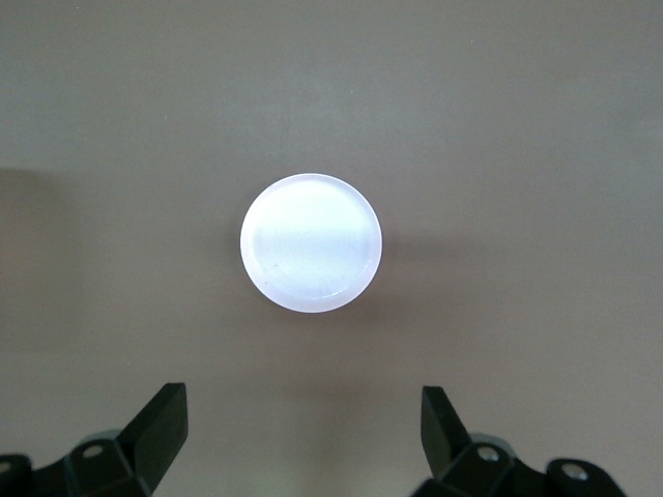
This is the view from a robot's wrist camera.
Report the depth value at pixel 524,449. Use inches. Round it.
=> 24
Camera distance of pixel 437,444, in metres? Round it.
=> 0.13
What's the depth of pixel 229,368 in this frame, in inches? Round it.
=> 23
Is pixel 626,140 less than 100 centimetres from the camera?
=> Yes
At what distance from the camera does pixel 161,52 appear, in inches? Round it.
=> 20
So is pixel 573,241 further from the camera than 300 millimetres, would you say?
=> Yes
